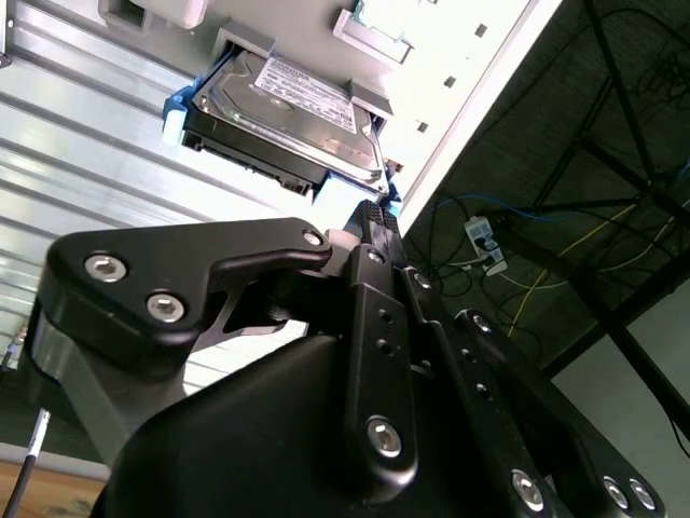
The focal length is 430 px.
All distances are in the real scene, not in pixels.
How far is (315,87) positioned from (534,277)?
1415mm

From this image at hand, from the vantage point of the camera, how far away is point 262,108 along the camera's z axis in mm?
205

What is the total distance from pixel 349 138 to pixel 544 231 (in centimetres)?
132.8

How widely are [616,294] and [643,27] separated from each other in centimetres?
91.3

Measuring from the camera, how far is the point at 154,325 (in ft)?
0.222

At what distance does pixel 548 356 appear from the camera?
1758 mm

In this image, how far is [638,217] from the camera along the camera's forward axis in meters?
1.381

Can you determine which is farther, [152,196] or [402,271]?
[152,196]

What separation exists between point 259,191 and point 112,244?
30.8 centimetres

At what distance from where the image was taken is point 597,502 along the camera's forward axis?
79 mm

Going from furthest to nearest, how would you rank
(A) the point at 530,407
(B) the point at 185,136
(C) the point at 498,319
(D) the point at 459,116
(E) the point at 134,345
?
(C) the point at 498,319 > (D) the point at 459,116 > (B) the point at 185,136 > (A) the point at 530,407 > (E) the point at 134,345

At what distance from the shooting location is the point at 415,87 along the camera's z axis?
32.7cm

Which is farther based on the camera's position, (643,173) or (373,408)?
(643,173)

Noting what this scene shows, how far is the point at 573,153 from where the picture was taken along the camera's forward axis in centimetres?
123.2

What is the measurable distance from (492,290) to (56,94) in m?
1.440

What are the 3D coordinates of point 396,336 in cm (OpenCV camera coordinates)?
(1.1, 1.7, 9.1)

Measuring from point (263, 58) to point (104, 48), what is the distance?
0.129 metres

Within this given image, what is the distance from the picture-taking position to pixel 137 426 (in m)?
0.063

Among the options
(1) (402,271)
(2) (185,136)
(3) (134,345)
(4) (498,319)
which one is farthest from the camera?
(4) (498,319)

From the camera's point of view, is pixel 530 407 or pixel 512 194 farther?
pixel 512 194

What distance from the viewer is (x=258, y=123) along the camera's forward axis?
0.632 feet

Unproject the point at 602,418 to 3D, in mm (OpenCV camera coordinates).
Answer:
(958, 598, 1564)

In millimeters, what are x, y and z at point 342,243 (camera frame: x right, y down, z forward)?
(0, -4, 136)
